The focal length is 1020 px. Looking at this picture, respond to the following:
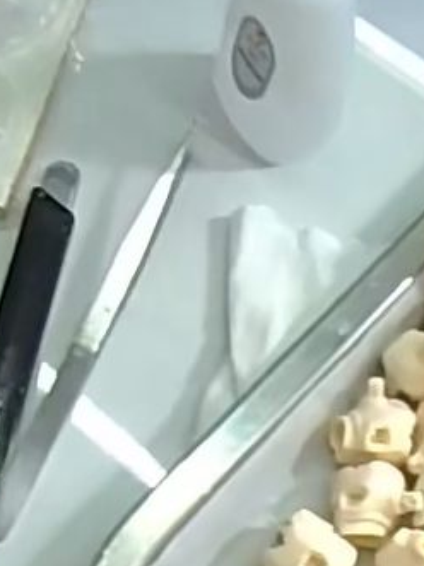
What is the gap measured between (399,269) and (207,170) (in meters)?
0.069

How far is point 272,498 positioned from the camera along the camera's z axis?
275mm

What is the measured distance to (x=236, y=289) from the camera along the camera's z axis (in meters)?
0.302

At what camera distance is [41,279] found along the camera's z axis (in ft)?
0.957

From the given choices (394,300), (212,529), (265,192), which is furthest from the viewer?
(265,192)

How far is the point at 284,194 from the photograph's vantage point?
320 millimetres

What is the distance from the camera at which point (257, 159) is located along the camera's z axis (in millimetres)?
326

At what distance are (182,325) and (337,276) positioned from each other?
48 mm

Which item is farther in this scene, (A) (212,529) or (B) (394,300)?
(B) (394,300)

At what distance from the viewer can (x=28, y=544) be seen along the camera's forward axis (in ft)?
0.867

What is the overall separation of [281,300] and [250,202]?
36mm

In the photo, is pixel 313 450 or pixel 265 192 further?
pixel 265 192

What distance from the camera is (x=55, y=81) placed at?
320 millimetres

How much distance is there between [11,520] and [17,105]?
0.128 m

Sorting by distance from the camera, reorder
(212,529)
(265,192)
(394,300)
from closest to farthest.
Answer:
(212,529), (394,300), (265,192)

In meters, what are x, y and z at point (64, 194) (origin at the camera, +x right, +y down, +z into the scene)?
(-0.045, -0.027, 0.310)

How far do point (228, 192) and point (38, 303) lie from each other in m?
0.071

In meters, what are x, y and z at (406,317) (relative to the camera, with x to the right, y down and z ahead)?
(0.055, 0.010, 0.294)

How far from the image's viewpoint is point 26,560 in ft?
0.861

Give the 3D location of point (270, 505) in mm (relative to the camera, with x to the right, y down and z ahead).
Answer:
(16, 61, 275)

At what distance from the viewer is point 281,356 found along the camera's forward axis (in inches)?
11.05

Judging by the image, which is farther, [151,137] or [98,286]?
[151,137]

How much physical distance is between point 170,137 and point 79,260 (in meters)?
0.053
